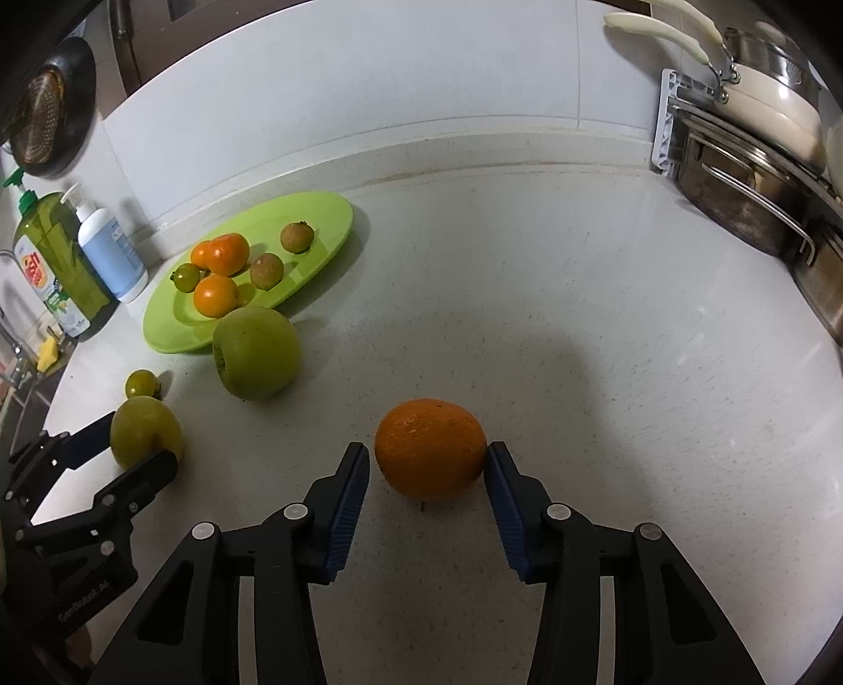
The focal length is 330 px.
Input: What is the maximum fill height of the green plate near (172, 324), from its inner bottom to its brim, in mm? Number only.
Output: 16
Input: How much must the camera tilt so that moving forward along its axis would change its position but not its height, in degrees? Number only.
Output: 49
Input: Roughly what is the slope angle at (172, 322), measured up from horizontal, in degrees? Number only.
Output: 20
